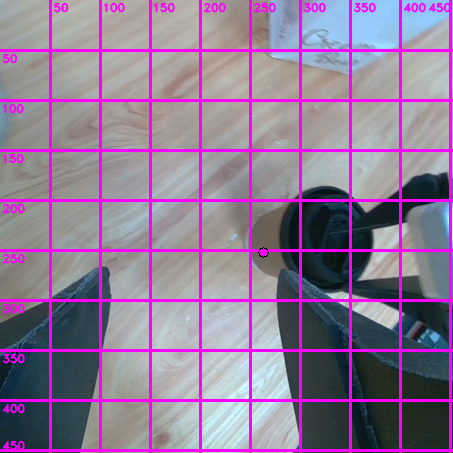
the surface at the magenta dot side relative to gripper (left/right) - right
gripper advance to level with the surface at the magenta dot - 14 centimeters
